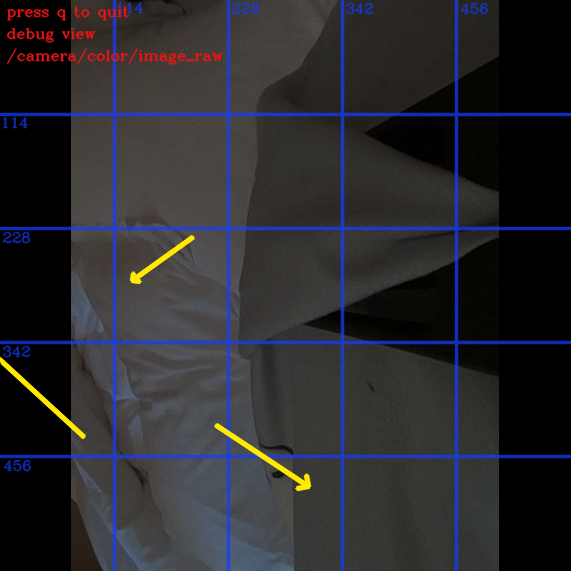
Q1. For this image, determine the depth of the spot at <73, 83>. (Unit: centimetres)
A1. 89.7 centimetres

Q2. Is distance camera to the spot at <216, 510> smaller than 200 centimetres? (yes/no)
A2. yes

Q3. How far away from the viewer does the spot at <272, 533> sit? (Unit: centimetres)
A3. 101.9 centimetres

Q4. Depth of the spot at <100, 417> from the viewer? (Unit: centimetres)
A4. 147.4 centimetres

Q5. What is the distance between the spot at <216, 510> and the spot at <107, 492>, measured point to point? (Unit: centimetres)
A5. 46.8 centimetres

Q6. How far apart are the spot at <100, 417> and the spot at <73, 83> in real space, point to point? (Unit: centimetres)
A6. 88.4 centimetres

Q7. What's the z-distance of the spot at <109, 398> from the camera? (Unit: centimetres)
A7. 145.8 centimetres

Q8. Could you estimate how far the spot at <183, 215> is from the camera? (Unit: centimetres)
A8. 77.1 centimetres

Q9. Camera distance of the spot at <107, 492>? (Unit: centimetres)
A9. 135.7 centimetres

